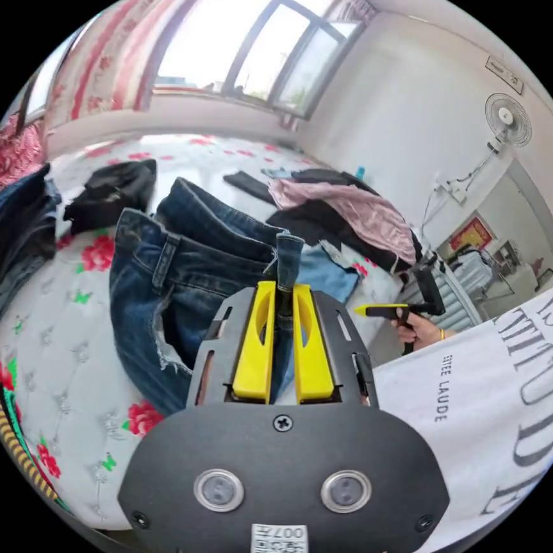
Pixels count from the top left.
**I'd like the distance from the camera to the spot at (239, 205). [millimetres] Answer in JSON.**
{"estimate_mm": 731}

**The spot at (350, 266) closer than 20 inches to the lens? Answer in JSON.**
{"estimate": false}

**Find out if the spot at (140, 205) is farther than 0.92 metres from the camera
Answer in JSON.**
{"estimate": false}

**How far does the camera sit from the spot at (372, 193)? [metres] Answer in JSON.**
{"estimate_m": 0.948}

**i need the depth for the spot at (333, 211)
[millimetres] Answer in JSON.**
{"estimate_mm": 858}

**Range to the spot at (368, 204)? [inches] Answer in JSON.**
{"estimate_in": 34.9}

